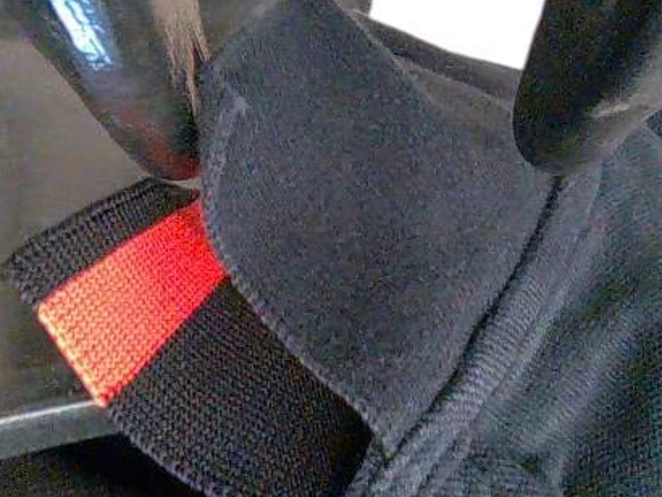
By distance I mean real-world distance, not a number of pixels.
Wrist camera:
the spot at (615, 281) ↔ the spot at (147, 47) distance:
4 in
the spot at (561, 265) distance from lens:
4 in
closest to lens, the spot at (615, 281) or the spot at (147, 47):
the spot at (147, 47)
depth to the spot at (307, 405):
3 in
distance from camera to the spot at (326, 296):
3 in
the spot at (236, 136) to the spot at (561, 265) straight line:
2 in
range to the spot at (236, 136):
3 in
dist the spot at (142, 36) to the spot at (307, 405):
2 in
